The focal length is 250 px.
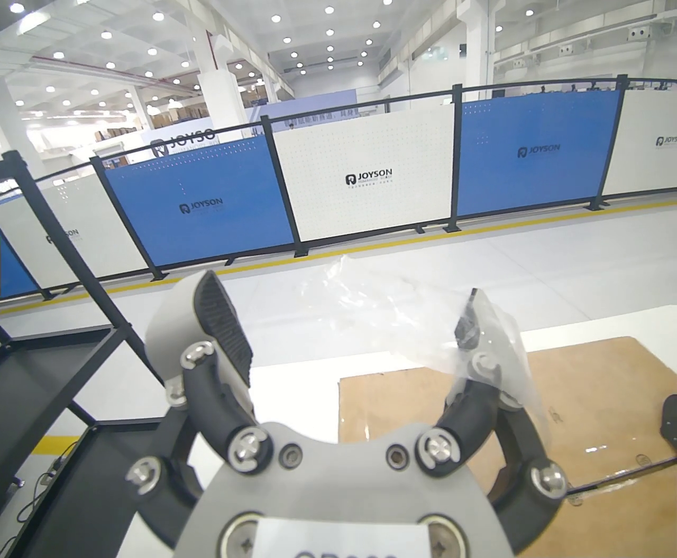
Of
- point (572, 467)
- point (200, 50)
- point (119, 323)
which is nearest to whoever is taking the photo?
point (572, 467)

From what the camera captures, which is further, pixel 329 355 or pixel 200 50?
pixel 200 50

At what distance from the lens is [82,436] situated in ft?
2.210

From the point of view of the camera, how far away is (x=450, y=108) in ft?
6.329

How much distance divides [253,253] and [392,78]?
16.977 feet

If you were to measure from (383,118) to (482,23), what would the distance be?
2.856 metres

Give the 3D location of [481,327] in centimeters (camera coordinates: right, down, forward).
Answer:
(5.0, 1.8, 9.3)

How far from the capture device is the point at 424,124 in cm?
199.1

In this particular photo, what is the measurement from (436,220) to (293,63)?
16.926 ft

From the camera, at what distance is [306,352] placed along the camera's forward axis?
1.404 metres

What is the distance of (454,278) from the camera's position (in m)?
1.785

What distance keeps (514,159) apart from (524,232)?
2.128 feet

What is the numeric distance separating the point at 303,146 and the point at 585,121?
7.987 feet

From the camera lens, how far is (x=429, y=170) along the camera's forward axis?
218.2 centimetres

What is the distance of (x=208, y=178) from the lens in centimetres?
210.1

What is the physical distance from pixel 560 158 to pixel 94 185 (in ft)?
13.413

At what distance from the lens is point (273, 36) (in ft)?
14.251

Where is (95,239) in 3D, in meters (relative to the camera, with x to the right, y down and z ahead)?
(-2.346, -0.380, 2.243)

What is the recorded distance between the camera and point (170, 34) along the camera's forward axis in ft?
11.321

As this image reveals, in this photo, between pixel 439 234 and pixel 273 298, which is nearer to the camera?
pixel 273 298

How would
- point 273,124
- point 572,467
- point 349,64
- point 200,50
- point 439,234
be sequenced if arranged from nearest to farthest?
1. point 572,467
2. point 273,124
3. point 439,234
4. point 200,50
5. point 349,64

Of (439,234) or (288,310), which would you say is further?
(439,234)

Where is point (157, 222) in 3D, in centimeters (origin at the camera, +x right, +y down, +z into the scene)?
(-170.1, -51.6, 222.2)
